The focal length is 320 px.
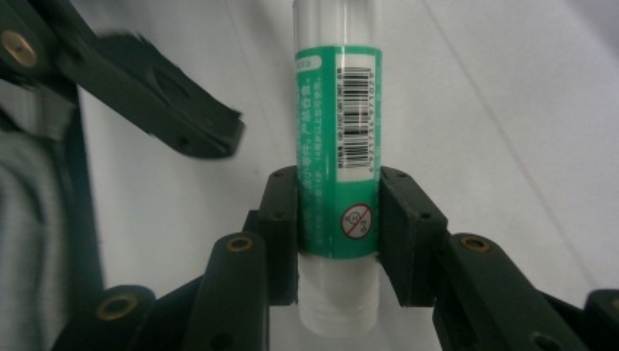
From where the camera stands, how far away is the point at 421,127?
13.7 cm

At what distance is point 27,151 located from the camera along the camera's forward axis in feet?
0.640

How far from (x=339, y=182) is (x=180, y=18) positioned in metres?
0.165

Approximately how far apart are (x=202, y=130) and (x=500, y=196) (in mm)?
112

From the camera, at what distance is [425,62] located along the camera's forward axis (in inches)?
5.60

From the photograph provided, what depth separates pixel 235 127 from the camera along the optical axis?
90 mm

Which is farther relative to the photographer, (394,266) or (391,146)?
(391,146)

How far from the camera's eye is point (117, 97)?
7.5 cm

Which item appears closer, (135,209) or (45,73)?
(45,73)

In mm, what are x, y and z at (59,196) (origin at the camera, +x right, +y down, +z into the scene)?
(-149, 13, 187)

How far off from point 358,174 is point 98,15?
8.56 inches

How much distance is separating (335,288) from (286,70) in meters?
0.113

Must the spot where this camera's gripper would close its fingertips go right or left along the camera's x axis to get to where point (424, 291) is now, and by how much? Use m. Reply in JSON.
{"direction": "right", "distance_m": 0.017}

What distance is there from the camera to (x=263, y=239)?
6.9 centimetres

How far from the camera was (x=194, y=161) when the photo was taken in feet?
0.531

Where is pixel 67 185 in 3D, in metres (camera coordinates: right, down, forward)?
(-0.145, 0.006, 0.189)

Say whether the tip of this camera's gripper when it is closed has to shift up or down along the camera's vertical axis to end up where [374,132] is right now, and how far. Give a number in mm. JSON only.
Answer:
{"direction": "up", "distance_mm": 17}

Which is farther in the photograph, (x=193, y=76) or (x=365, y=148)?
(x=193, y=76)

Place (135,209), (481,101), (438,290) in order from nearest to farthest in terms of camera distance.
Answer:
(438,290) < (481,101) < (135,209)

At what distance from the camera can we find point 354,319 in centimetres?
8.8

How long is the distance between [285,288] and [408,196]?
0.037 m

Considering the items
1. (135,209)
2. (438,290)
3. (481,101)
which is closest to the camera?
(438,290)

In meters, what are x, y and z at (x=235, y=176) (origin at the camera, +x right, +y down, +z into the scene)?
(-0.035, 0.001, 0.154)

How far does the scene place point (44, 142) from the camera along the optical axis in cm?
19.6

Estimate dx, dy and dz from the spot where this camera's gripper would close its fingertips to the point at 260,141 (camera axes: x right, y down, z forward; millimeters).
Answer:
(-32, -23, 43)

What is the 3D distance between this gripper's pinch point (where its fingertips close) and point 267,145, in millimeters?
54

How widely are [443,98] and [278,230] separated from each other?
4.08 inches
